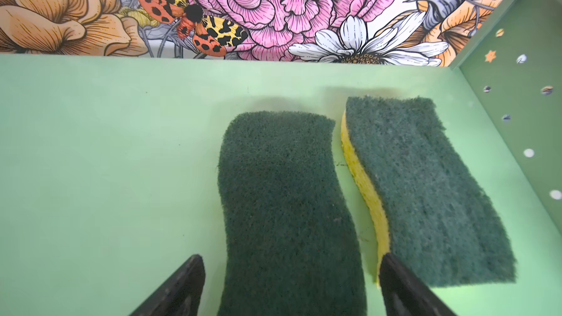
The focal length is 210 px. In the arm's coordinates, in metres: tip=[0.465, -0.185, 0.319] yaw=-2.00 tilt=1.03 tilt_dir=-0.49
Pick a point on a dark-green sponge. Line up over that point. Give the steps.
Dark-green sponge: pixel (293, 295)
Spot straight below the gripper: (291, 269)
Offset right in the picture ~ 0.001 m
Offset up in the picture ~ -0.009 m
Picture right, in the arm's axes = (cos(yaw), sin(yaw)) = (cos(-2.00), sin(-2.00)) = (-0.416, -0.909)
Picture up, in the arm's axes = (-sin(yaw), cos(yaw)) = (0.909, -0.416)
Move = offset right * picture right + offset up * picture up = 0.001 * (-0.416, -0.909) + (-0.009) * (0.909, -0.416) = (-0.009, 0.003) m
Target = tip + move = (0.465, -0.185) + (-0.009, 0.003) = (0.456, -0.182) m
Distance to move = sqrt((-0.009)**2 + 0.003**2) = 0.009 m
Already lined up (within 0.02 m)? 0.009 < 0.02, so yes
